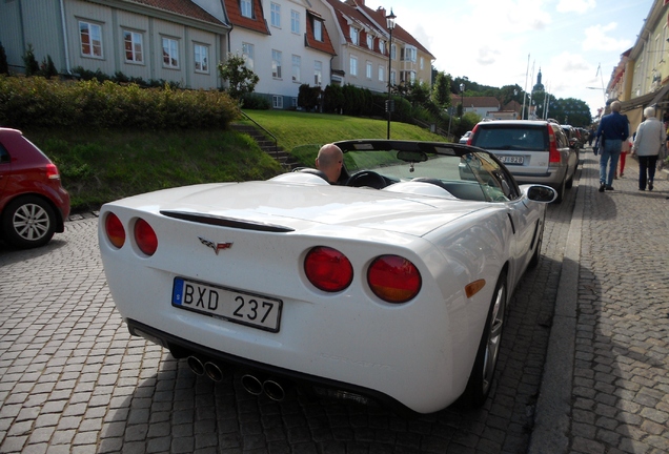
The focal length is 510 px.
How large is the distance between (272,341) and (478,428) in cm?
122

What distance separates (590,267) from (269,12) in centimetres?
3253

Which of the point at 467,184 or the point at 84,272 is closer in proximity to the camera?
the point at 467,184

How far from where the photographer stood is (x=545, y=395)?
2898 mm

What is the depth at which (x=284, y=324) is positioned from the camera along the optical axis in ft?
7.00

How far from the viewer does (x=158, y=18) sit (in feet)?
84.0

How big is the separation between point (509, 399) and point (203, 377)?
1.80m

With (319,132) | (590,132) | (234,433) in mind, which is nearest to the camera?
(234,433)

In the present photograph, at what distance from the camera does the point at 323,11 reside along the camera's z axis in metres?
44.3

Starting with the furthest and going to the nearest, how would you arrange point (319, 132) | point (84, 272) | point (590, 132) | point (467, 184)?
point (590, 132), point (319, 132), point (84, 272), point (467, 184)

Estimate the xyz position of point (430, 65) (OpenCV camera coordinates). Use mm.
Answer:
(12784, -21446, 67812)

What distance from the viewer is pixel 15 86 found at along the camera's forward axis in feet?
36.5

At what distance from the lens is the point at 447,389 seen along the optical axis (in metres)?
2.12

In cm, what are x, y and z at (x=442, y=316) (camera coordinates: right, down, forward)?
(42, 35, 198)

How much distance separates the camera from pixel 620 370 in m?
3.22

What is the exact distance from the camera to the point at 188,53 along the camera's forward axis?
1089 inches

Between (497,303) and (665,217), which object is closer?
(497,303)

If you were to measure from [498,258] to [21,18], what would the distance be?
25782 millimetres

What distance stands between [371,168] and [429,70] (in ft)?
222

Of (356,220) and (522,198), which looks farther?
(522,198)

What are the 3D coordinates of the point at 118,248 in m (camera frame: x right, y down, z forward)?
(-1.13, 0.11, 2.67)

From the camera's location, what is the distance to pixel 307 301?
2.07 meters

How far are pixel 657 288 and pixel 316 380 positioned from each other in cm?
419
